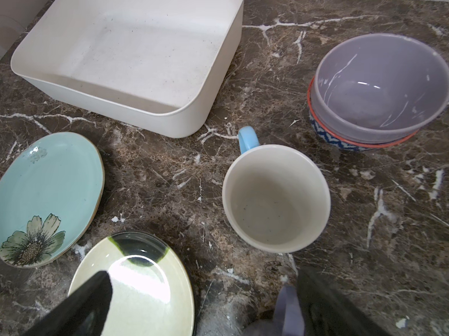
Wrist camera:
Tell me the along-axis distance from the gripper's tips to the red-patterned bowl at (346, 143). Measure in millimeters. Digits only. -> 136
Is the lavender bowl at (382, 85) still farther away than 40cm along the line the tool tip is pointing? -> no
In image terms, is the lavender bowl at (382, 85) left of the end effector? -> no
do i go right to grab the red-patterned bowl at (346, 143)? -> yes
